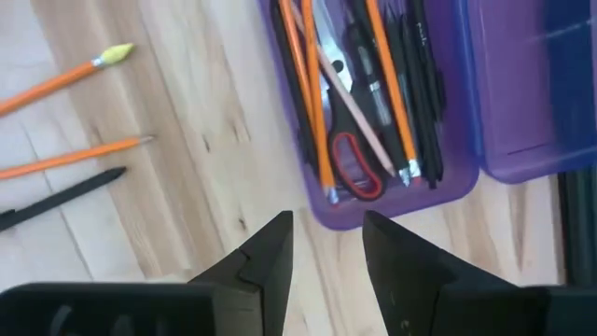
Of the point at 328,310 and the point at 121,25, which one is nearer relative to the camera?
the point at 121,25

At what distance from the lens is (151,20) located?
23.6cm

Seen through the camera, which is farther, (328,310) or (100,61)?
(328,310)

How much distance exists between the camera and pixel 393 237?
83 millimetres

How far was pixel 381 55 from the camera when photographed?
0.768ft

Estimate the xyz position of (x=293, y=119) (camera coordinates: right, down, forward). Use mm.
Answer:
(-6, -42, 258)

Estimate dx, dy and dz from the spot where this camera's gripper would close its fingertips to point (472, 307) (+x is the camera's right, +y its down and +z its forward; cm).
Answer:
(1.8, 0.4, -6.0)

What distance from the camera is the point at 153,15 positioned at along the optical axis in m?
0.236

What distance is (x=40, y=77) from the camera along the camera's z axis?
23.9cm

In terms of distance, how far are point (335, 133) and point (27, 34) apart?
251 millimetres

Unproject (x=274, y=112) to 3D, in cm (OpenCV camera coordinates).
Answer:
(-2.2, -4.8, 25.6)

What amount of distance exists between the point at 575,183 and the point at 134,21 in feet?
1.325

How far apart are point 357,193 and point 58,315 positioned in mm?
238

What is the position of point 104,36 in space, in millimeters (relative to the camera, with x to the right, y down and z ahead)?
(-154, -104, 236)

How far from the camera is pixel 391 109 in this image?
240mm

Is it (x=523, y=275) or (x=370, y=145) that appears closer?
(x=370, y=145)

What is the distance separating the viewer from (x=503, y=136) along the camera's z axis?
0.266 metres

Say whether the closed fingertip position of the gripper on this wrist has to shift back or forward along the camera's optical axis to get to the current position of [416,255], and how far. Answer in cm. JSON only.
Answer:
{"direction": "back", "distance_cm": 3.8}

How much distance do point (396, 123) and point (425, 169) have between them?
51 millimetres

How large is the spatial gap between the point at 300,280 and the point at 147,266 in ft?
0.463

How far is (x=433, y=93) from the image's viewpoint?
249mm

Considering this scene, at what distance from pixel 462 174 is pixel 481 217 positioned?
6.7 centimetres

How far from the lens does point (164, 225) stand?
269 millimetres

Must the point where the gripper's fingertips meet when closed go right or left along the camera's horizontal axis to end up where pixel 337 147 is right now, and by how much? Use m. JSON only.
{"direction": "right", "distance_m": 0.020}

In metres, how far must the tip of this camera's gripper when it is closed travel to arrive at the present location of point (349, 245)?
0.187
